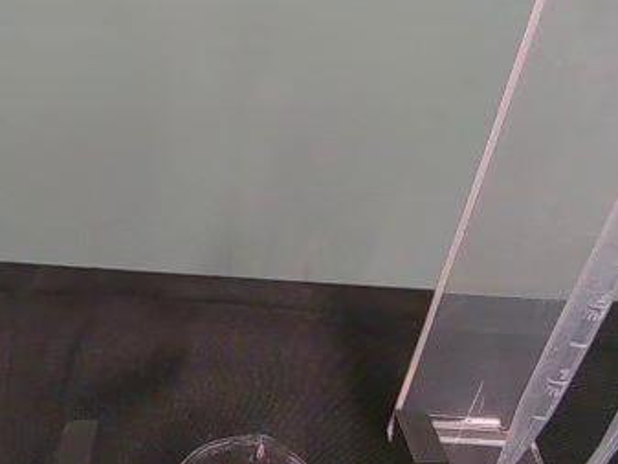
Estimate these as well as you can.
**Question:** camera to point <136, 441> distance pls
**Answer:** 0.235 m

**Question:** How much more distant from the viewpoint is point <72, 88> than point <364, 290>?
**Answer:** 0.328 m

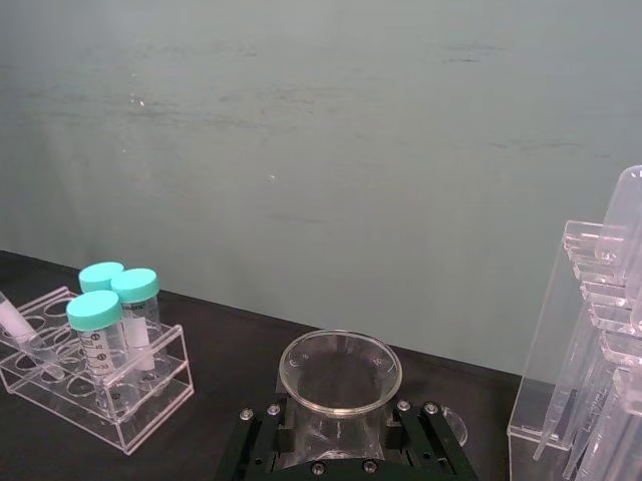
**Question:** camera to point <120, 422> distance pls
**Answer:** 0.293 m

**Question:** How much more distant from the viewpoint is point <173, 41> than point <471, 16>?
**Answer:** 0.203 m

